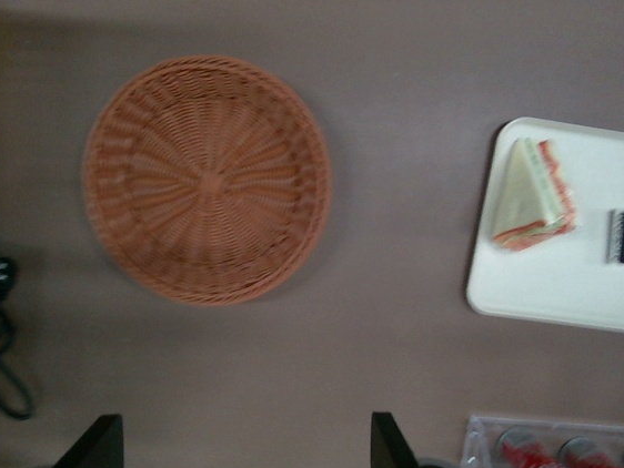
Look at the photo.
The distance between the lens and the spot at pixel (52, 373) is 578 mm.
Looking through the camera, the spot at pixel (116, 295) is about 571 mm away.
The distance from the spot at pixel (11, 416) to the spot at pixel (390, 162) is 619 mm.
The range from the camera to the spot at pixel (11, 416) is 575 mm.
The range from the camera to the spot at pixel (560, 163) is 580 mm.
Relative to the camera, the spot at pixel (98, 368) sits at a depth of 580 mm.
